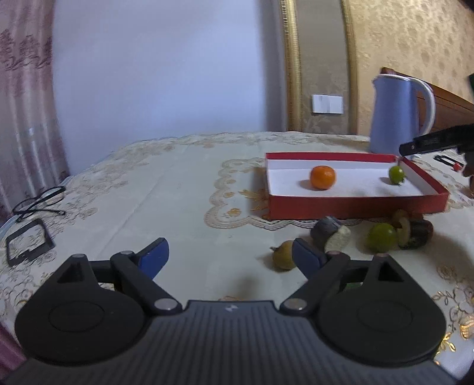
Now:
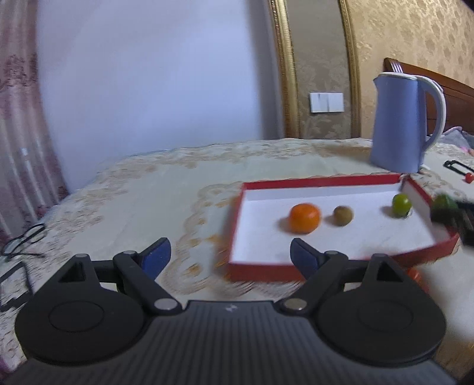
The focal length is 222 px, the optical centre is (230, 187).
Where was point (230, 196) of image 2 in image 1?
[252, 166]
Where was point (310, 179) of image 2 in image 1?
[322, 153]
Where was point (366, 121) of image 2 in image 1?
[363, 124]
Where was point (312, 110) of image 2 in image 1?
[314, 110]
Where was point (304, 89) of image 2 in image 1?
[308, 91]
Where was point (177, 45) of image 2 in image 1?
[192, 41]
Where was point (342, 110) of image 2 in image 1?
[341, 112]
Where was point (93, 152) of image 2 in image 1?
[101, 138]
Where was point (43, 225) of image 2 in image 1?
[62, 187]
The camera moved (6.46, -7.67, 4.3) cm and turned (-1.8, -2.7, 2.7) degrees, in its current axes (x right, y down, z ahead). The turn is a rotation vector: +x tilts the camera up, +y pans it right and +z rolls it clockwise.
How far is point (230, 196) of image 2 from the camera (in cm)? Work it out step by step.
Match in image 1: (252, 166)
Lens distortion: small
With the camera's turn undone = (252, 166) rotated by (1.8, 2.7, -2.7) degrees = (262, 158)
Parallax in y = 158 − 196 = -38 px
Pixels from centre = 158 − 187 = -29 px
Depth = (focal length × move down − pixels from centre × move ahead) / parallax = (222 × (-7.67) − (-29) × 4.3) / (-38) = (-1702.74 − (-124.7)) / (-38) = -1578.04 / (-38) = 41.5 cm
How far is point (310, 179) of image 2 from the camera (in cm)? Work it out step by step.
Match in image 1: (322, 153)
Lens distortion: too large to triangulate
Estimated depth ≈ 36.1 cm
